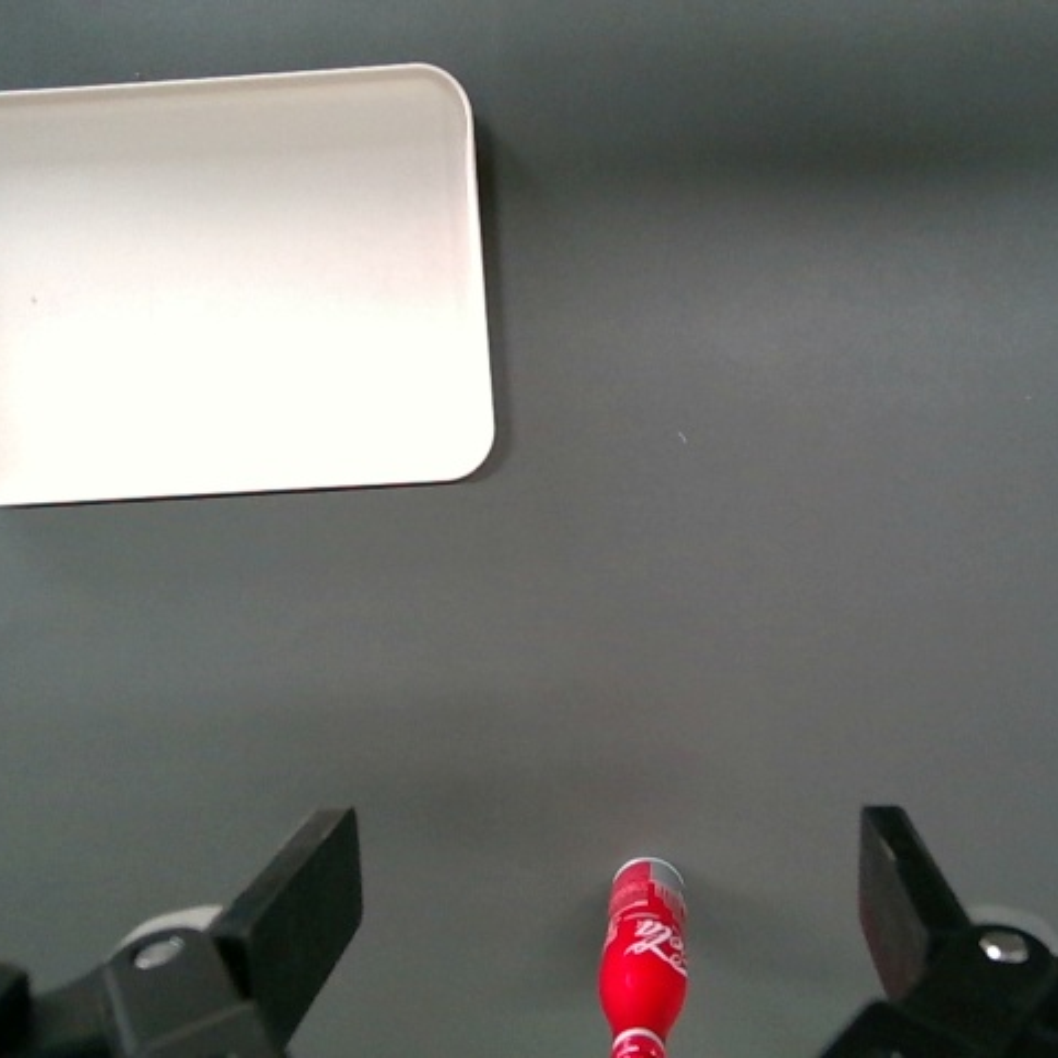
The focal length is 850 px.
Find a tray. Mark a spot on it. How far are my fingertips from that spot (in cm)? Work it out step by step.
Where the fingertips would meet: at (600, 822), depth ~ 15.5 cm
Tray: at (210, 285), depth ~ 56.6 cm
Forward = object depth - fingertip depth = 56.6 - 15.5 = 41.1 cm
Right of the fingertips ~ -28.8 cm
Down from the fingertips ~ -21.8 cm
Distance = sqrt(forward**2 + right**2 + down**2) = sqrt(41.1**2 + (-28.8)**2 + (-21.8)**2) = 54.7 cm
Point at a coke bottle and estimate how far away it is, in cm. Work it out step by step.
Location: (640, 964)
Opposite edges: (602, 957), (684, 957)
Size in the image = 684 - 602 = 82 px
True size ~ 4.9 cm
Distance = focal length * true size / size in the image = 850 * 4.9 / 82 = 50.8 cm
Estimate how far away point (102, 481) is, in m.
0.578
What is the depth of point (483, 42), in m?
0.553
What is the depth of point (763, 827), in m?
0.602
